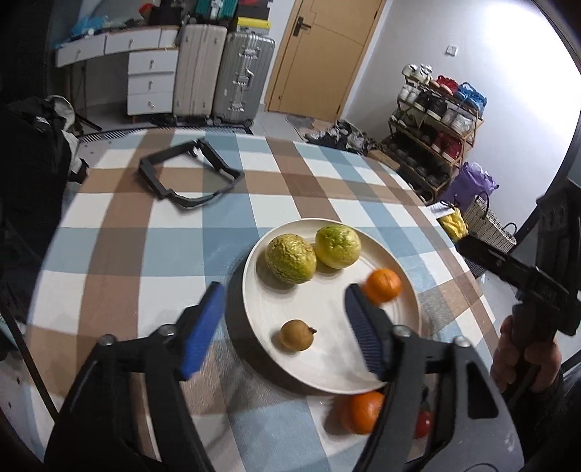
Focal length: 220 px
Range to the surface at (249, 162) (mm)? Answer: The surface at (249, 162) appears at a camera distance of 374 mm.
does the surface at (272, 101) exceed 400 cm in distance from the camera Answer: no
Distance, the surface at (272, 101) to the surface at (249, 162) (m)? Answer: Taking depth into account, the surface at (272, 101) and the surface at (249, 162) are 2.01 m apart.
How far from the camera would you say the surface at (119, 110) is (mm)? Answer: Looking through the camera, the surface at (119, 110) is about 1306 mm away.
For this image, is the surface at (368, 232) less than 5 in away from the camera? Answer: no
